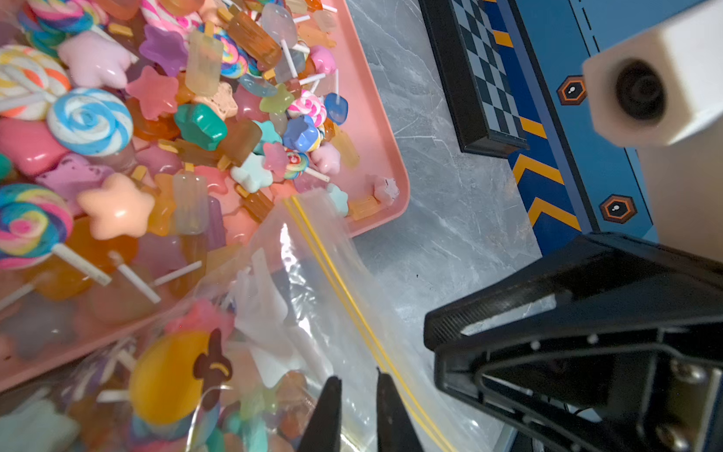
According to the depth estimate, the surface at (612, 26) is 43 cm from the camera.
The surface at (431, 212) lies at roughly 30 cm from the camera.
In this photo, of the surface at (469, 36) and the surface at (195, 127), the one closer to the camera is the surface at (195, 127).
